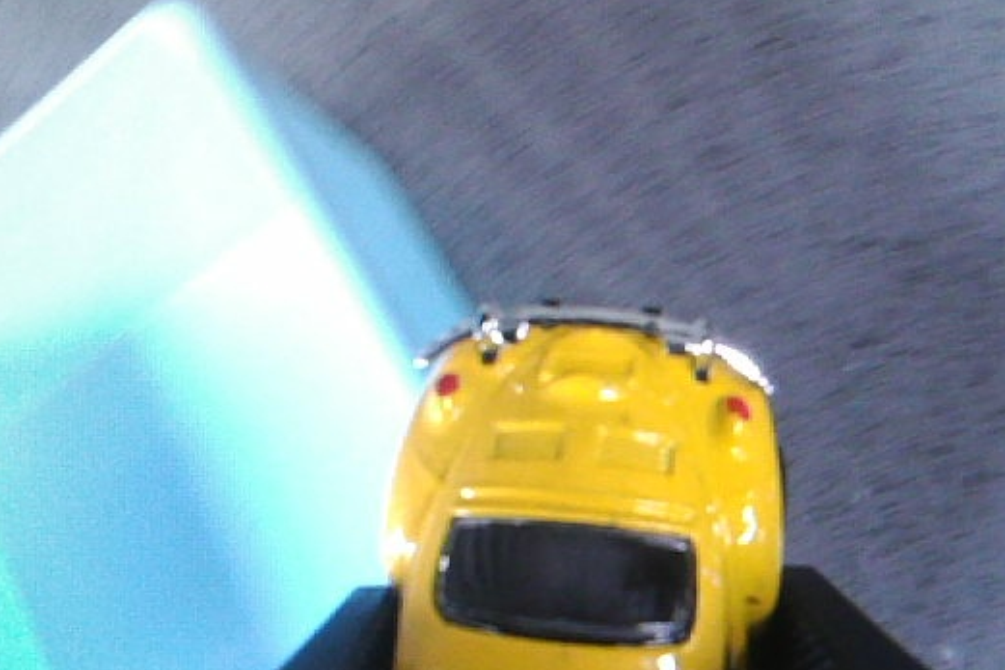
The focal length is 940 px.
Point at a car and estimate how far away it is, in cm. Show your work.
Location: (583, 518)
Endpoints: (402, 601), (774, 601)
Size in pixels = 774 − 402 = 372 px
Real size ≈ 4.2 cm
Distance = focal length × real size / size in pixels = 940 × 4.2 / 372 = 10.6 cm
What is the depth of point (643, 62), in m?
0.319
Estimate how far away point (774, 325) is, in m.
0.299
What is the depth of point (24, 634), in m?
0.365
